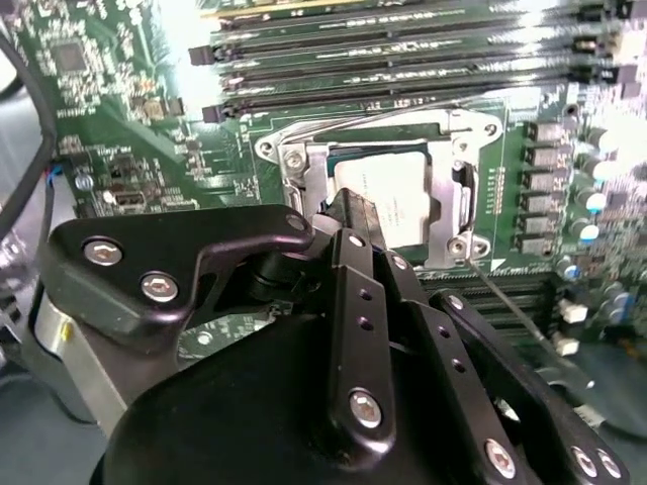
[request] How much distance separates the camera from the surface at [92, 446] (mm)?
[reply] 191 millimeters
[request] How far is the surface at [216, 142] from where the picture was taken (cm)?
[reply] 17.4 centimeters
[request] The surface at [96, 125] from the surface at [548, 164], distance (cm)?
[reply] 19.2 centimeters
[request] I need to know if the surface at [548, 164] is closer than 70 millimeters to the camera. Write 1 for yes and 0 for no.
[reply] 0
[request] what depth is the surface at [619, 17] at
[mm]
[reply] 134 millimeters
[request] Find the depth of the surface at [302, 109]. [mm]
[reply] 164 millimeters
